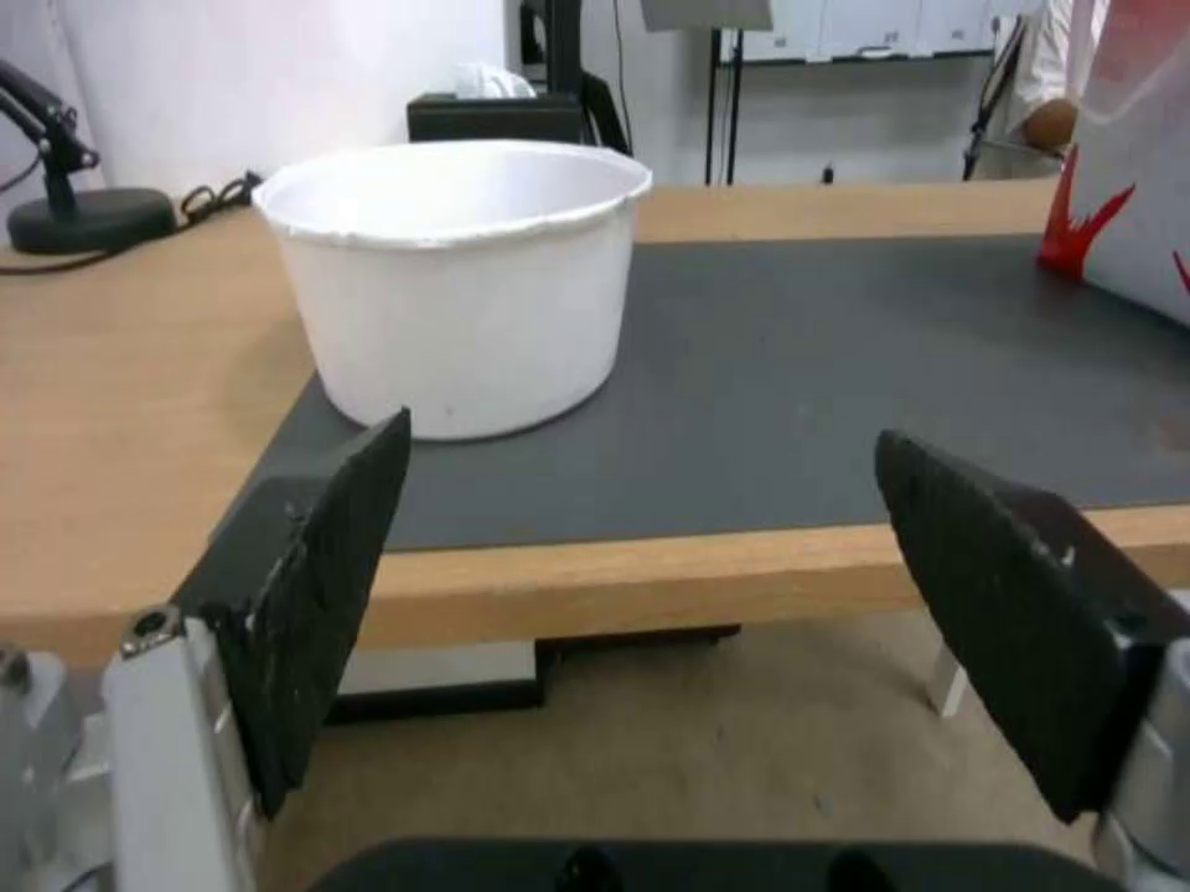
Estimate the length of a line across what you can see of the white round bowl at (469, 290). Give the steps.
True size ≈ 18.3 cm
Opposite edges: (294, 295), (626, 286)
Size in the image = sqrt((626 - 294)^2 + (295 - 286)^2) = 332 px
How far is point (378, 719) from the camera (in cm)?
123.5
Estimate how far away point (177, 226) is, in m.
0.699
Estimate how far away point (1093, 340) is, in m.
0.422
